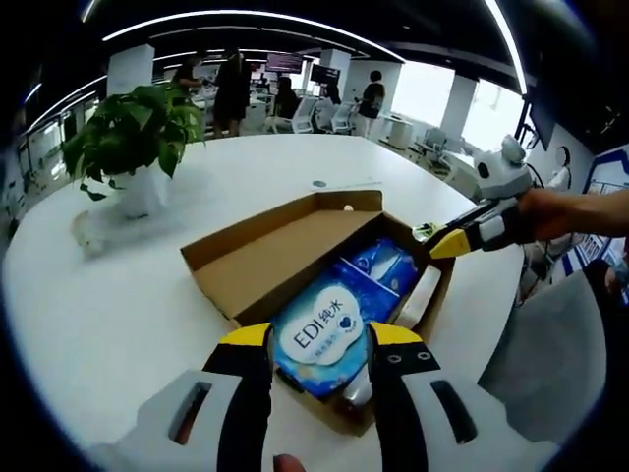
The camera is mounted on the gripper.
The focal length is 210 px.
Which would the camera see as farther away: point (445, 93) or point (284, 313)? point (445, 93)
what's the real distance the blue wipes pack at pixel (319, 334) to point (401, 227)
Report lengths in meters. 0.219
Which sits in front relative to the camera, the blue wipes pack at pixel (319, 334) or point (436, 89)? blue wipes pack at pixel (319, 334)
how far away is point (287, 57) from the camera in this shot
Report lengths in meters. 2.370
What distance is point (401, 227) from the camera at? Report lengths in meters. 0.335
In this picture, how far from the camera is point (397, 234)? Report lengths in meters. 0.343
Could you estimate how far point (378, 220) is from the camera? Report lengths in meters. 0.345
